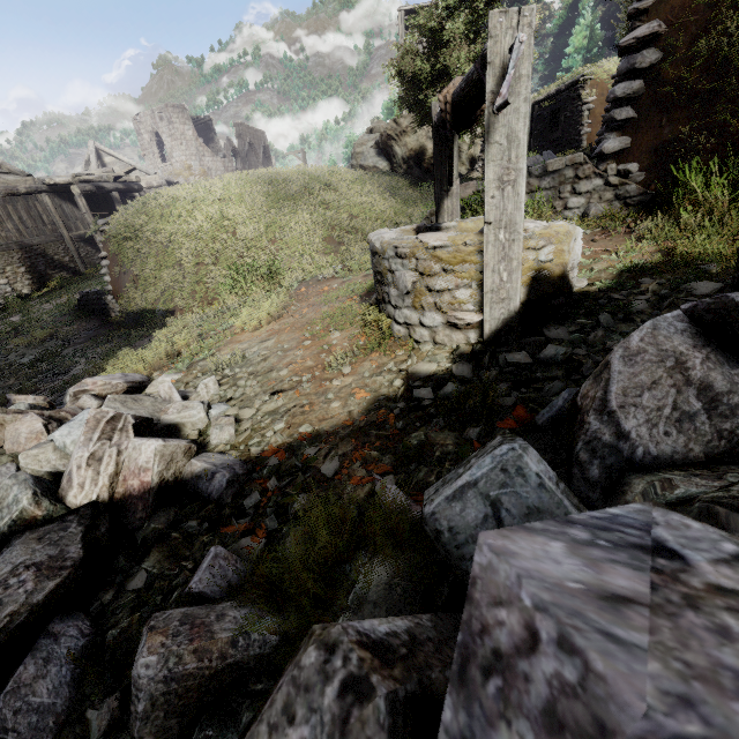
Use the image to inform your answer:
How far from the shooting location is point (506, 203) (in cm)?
264

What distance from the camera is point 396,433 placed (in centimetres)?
244

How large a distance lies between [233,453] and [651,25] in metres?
6.34

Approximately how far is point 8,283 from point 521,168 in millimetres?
23109

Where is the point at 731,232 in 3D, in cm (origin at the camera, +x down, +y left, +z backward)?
(-128, -338, -345)

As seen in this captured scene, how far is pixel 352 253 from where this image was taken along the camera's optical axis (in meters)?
8.14

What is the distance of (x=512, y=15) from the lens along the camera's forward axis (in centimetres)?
220

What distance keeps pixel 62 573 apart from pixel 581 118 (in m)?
20.0

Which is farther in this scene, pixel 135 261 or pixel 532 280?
pixel 135 261

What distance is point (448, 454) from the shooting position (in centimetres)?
215

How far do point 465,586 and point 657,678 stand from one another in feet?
3.03

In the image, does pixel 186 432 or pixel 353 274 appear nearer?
pixel 186 432

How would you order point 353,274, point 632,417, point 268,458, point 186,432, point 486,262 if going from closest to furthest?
point 632,417 < point 268,458 < point 486,262 < point 186,432 < point 353,274

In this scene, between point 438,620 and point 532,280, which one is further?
point 532,280

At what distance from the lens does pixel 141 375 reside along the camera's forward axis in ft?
16.4

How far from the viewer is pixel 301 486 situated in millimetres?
2236

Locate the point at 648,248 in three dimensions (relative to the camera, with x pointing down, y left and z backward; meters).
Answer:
(-1.22, -2.82, -3.74)

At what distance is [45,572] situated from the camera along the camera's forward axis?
1.89 meters

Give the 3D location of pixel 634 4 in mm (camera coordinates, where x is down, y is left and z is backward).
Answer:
(-4319, -3132, -4367)

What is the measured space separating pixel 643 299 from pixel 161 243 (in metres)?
11.5

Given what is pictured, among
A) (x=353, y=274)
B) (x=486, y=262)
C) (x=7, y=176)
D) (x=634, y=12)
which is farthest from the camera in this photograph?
(x=7, y=176)

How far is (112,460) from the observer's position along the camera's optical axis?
2387mm

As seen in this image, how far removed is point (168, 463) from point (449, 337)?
237 cm
